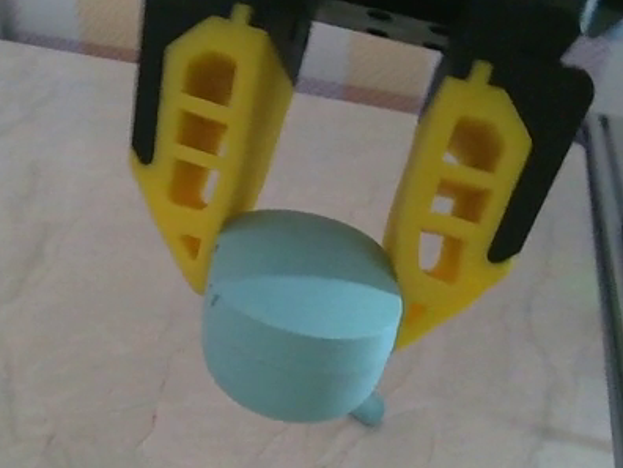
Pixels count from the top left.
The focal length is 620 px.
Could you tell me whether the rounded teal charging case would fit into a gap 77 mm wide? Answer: Yes.
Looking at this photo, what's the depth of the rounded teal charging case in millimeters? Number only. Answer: 112
